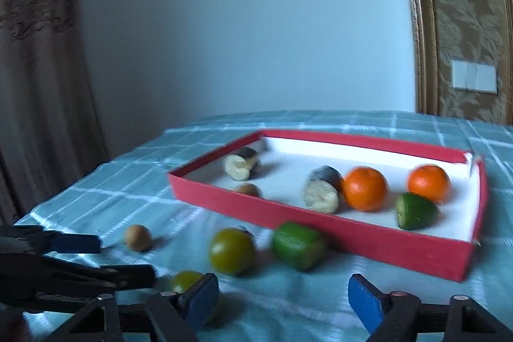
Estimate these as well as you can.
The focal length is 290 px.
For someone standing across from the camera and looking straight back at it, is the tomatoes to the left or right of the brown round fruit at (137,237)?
Left.
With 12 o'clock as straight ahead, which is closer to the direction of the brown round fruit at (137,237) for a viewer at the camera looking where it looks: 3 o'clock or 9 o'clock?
9 o'clock.
